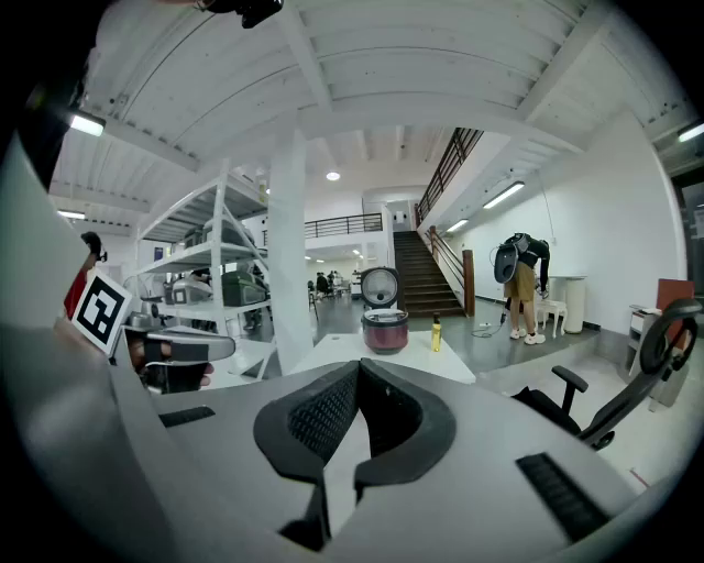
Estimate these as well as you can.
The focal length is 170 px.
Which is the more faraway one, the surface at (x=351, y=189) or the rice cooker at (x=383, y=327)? surface at (x=351, y=189)
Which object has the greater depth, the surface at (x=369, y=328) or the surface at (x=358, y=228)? surface at (x=358, y=228)
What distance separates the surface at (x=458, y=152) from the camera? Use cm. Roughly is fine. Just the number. 255
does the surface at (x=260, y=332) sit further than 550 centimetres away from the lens no
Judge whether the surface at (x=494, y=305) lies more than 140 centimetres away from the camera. yes
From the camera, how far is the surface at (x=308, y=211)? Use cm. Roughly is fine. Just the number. 651
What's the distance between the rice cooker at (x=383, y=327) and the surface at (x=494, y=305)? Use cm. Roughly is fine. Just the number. 404
